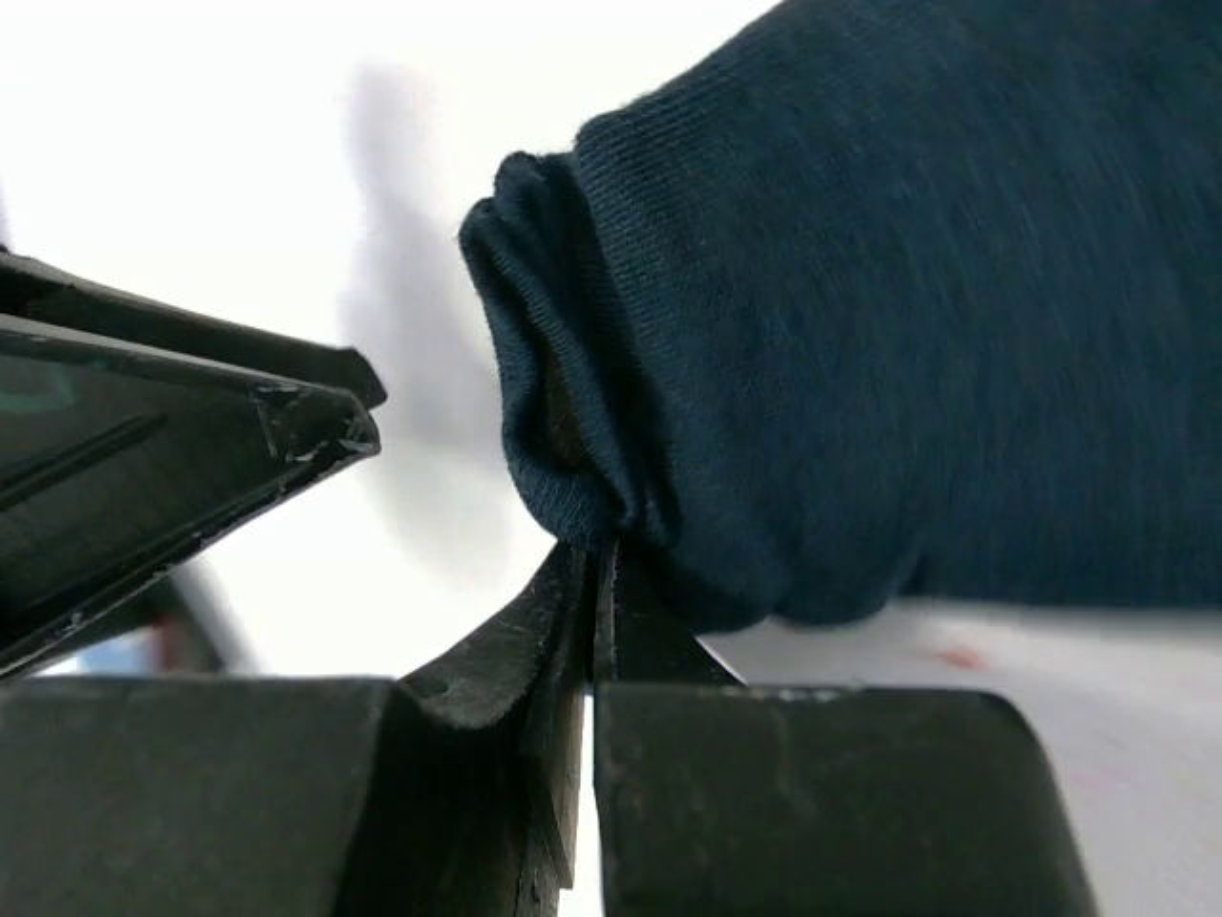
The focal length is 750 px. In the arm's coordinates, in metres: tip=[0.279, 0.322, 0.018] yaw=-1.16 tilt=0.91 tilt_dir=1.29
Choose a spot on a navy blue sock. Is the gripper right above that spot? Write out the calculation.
Navy blue sock: at (917, 325)
Going straight down, the gripper lands at: (615, 541)
Gap right in the image ≈ 0.058 m
Gap up in the image ≈ 0.051 m
Image right, in the arm's axes = (cos(yaw), sin(yaw)) = (cos(-1.16), sin(-1.16)) = (0.399, -0.917)
Image up, in the arm's axes = (-sin(yaw), cos(yaw)) = (0.917, 0.399)
Move = gap right × image right + gap up × image up = 0.058 × (0.399, -0.917) + 0.051 × (0.917, 0.399) = (0.070, -0.033) m
Goal = tip + move = (0.279, 0.322) + (0.070, -0.033) = (0.349, 0.289) m
Distance to move = √(0.070² + (-0.033)²) = 0.077 m
Lined up (within 0.02 m)? 0.077 ≥ 0.02, so no
